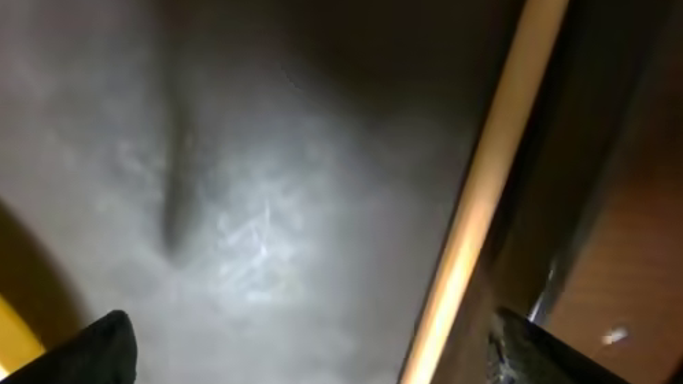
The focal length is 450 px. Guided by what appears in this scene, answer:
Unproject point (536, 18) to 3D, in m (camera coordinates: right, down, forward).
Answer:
(0.037, -0.033, 0.087)

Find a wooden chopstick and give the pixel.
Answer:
(484, 188)

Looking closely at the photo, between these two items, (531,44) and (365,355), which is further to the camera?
(365,355)

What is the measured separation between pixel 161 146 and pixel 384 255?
0.195 feet

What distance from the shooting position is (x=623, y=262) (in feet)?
0.390

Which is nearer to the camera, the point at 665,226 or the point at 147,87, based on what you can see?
the point at 147,87

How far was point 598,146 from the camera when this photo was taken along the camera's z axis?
0.102 m

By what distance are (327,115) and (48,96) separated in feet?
0.194

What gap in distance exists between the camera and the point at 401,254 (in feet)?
0.370

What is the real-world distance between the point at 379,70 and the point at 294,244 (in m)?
0.046

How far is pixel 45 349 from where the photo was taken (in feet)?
0.395

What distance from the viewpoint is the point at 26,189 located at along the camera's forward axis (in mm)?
97

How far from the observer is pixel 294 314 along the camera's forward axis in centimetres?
12.0

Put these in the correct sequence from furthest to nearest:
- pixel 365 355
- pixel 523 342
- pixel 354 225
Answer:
pixel 365 355 > pixel 354 225 > pixel 523 342

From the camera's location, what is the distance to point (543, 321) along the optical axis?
4.99 inches

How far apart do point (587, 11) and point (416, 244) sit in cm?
6.0

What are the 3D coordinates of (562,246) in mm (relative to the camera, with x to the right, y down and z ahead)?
(54, 13, 115)

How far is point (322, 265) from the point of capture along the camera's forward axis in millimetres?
113
